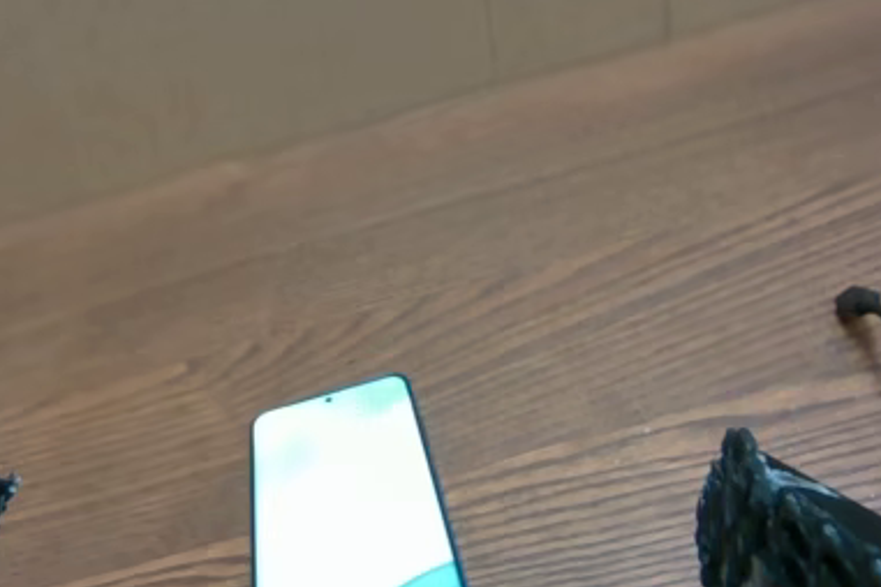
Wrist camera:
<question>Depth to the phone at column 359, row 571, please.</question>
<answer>The phone has a depth from the camera of 262 millimeters.</answer>
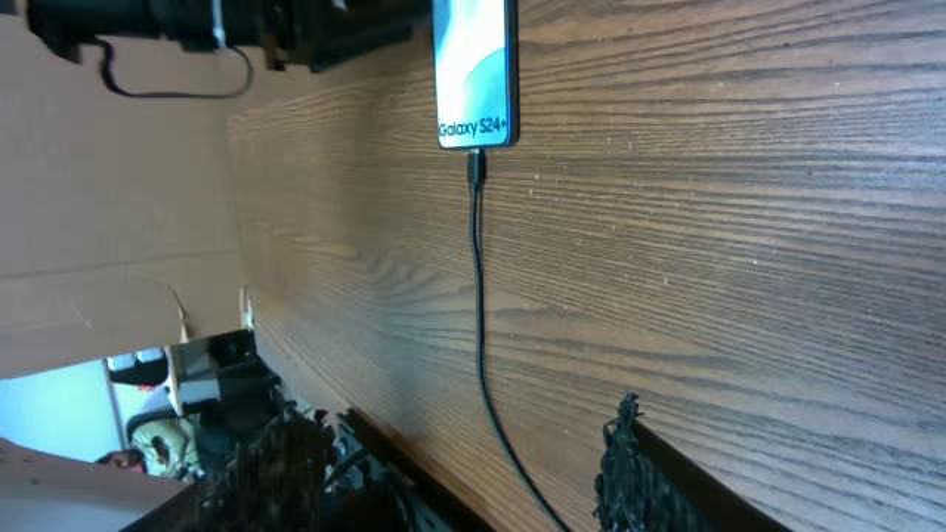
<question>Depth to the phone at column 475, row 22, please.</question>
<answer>The phone has a depth from the camera of 293 millimeters.</answer>
